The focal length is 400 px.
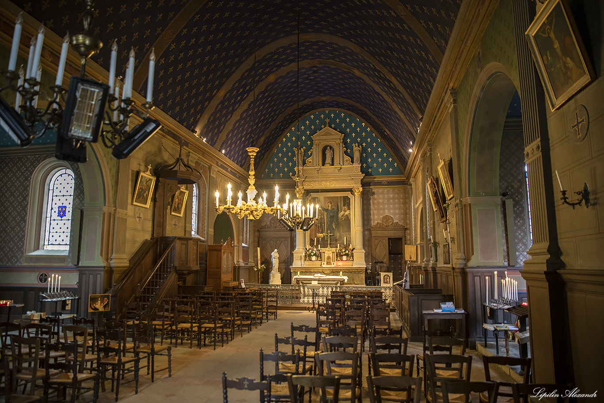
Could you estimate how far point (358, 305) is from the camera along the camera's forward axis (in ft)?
29.1

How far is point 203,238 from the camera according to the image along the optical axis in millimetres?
15008

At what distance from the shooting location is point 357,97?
18078mm

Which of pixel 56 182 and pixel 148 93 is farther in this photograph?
pixel 56 182

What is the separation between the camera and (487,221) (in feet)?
25.5

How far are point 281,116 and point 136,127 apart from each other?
1615 cm

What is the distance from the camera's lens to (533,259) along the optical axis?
4.45m

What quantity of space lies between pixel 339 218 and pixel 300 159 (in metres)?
3.58

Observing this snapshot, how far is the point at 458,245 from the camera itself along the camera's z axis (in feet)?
26.9

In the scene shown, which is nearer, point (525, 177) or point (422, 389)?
point (422, 389)

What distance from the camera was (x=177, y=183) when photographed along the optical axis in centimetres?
1272

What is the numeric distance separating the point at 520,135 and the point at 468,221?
3.45 metres

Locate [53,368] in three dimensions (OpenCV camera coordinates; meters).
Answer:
(-2.62, 1.76, 4.24)

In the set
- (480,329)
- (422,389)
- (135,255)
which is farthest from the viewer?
(135,255)

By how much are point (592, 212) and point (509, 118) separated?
707cm

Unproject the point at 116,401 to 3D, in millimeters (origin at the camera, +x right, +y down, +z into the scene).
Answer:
(-2210, 2381, 4797)

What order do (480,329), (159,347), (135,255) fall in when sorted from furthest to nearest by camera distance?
(135,255), (480,329), (159,347)

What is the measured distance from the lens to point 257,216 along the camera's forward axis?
36.4ft

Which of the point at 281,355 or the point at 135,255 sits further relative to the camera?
the point at 135,255

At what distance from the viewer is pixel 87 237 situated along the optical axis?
9859 millimetres

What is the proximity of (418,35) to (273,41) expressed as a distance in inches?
233

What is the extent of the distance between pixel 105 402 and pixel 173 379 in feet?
3.54

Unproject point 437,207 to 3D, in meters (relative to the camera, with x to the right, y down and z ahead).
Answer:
(3.54, 0.15, 10.51)
